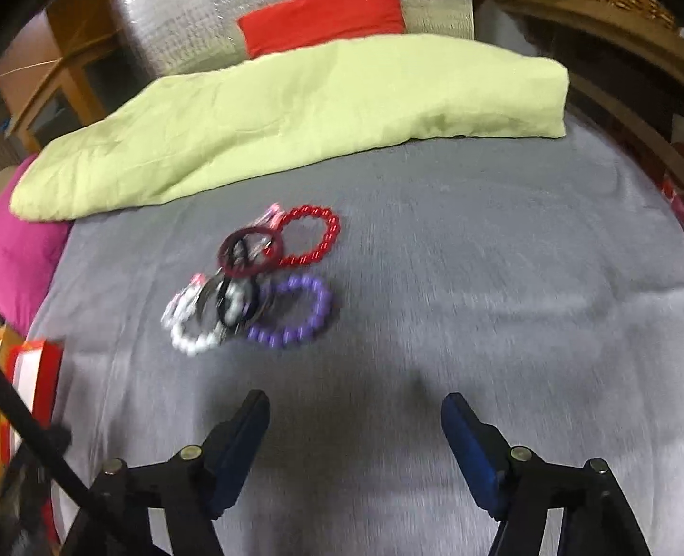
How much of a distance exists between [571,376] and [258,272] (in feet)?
0.71

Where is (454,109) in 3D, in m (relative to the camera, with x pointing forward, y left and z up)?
(0.249, -0.111, 0.177)

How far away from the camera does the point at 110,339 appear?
0.23m

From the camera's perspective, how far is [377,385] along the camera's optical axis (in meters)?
0.15

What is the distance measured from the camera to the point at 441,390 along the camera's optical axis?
145mm

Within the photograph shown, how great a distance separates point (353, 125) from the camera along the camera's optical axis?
27.9cm

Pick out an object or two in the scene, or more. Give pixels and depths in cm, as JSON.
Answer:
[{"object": "grey bedspread", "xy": [467, 267], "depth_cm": 18.8}]

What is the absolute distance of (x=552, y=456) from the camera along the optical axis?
0.11m

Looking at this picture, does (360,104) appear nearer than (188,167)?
Yes

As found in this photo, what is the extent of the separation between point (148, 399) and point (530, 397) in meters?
0.27

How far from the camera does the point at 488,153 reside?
0.26 meters

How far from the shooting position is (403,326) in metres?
0.17

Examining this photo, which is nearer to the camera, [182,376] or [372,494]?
[372,494]

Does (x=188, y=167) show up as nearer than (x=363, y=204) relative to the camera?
No

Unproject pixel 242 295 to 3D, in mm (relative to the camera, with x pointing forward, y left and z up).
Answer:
(198, 70, -11)

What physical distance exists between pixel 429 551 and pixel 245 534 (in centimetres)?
10.4

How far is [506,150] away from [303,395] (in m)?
0.31

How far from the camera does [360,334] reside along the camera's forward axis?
0.17 m
